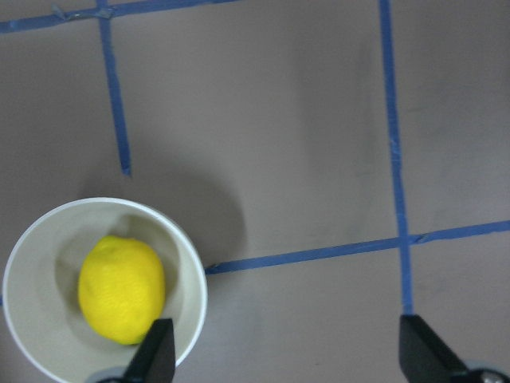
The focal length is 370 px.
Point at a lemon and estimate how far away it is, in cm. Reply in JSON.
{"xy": [121, 282], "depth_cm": 28.6}
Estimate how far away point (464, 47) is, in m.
0.33
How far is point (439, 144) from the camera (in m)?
0.34
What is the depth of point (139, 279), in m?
0.29
